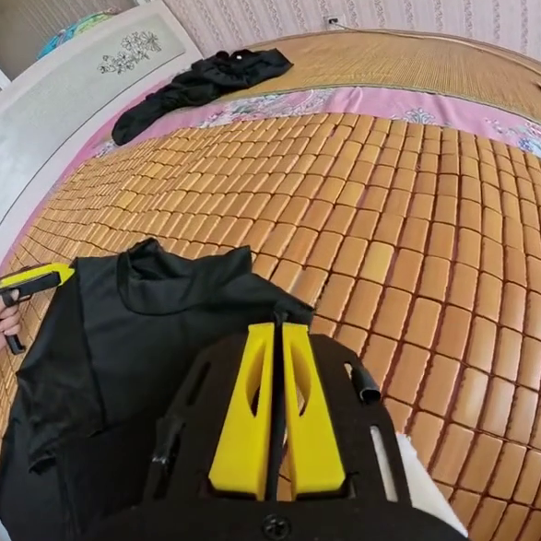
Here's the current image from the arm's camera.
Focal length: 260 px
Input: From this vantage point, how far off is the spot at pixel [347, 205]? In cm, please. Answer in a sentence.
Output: The range from the camera to the spot at pixel [347, 205] is 29.1 cm.
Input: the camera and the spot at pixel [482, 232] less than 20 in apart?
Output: Yes
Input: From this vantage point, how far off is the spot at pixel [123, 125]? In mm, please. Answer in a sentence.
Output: From where the picture was taken, the spot at pixel [123, 125] is about 819 mm away.
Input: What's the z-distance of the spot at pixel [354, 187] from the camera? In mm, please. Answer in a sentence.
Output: The range from the camera to the spot at pixel [354, 187] is 303 mm.
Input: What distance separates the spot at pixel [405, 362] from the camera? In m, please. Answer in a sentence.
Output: The range from the camera to the spot at pixel [405, 362] is 0.181 m.
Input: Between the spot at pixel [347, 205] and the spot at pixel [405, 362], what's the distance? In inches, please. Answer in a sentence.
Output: The segment joining the spot at pixel [347, 205] and the spot at pixel [405, 362] has a length of 7.2 in.
